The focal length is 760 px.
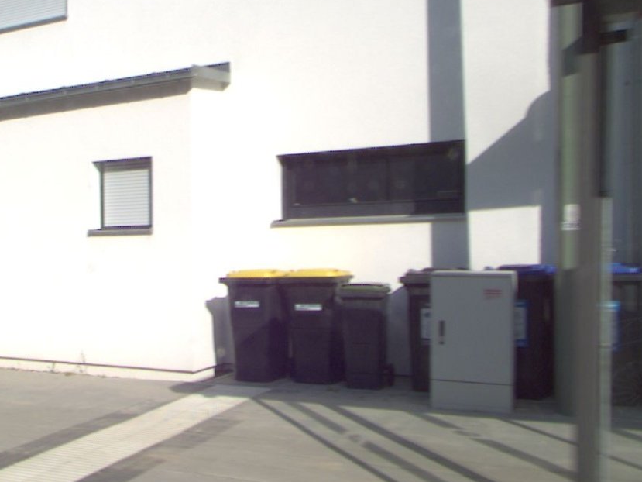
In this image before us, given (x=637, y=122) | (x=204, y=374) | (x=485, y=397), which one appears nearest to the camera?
(x=485, y=397)

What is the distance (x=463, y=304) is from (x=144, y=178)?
12.2ft

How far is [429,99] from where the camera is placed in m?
7.71

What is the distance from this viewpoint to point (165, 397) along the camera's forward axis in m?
6.78

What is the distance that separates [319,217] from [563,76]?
2.58m

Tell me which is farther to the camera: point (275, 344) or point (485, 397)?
point (275, 344)

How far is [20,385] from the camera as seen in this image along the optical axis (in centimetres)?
736

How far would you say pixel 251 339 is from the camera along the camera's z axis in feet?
24.6

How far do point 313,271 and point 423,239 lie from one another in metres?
1.14

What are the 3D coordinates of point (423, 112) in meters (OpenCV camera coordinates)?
(0.94, -1.18, 7.73)

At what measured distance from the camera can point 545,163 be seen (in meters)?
7.39

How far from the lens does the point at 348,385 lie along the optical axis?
741 cm

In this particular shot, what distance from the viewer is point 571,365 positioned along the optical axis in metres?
6.01

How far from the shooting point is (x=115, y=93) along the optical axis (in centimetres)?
813

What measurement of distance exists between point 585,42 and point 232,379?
544cm

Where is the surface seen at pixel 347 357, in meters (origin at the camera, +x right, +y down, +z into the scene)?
(0.23, 1.07, 7.40)

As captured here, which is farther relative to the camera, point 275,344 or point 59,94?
point 59,94

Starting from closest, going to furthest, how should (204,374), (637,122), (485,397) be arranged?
(485,397)
(637,122)
(204,374)

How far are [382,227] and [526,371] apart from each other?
6.56ft

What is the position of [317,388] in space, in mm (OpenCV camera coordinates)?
(-48, 1327, 7181)

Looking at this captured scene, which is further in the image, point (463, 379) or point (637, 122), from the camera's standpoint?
point (637, 122)

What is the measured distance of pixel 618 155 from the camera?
3741 mm

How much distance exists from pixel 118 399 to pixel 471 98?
4.25 meters
